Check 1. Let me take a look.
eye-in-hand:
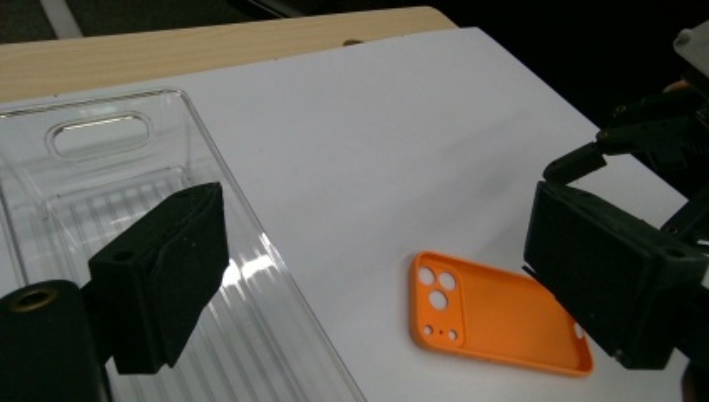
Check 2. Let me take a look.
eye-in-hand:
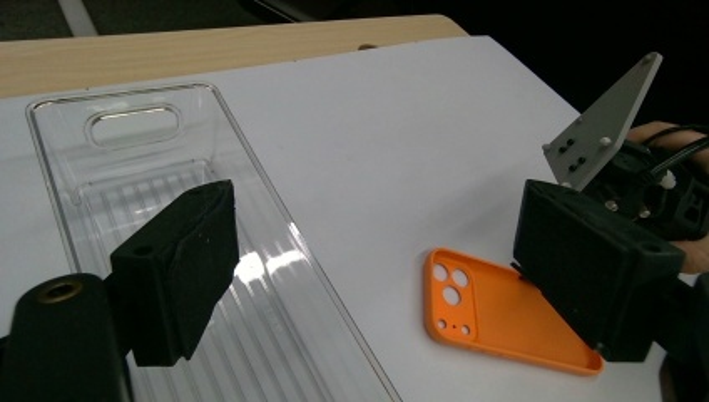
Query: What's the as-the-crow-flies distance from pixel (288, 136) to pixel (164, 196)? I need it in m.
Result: approx 0.119 meters
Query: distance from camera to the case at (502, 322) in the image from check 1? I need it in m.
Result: The case at (502, 322) in the image from check 1 sits about 0.283 meters away.
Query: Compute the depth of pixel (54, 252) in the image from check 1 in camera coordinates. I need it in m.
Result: It's roughly 0.214 meters from the lens.
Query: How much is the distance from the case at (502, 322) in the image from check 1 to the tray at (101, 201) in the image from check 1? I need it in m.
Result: Estimated: 0.304 meters.
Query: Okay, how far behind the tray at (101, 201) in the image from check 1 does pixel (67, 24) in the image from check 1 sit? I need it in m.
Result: It's 0.912 meters deeper.
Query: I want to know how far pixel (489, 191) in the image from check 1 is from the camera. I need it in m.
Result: Maybe 0.372 meters.
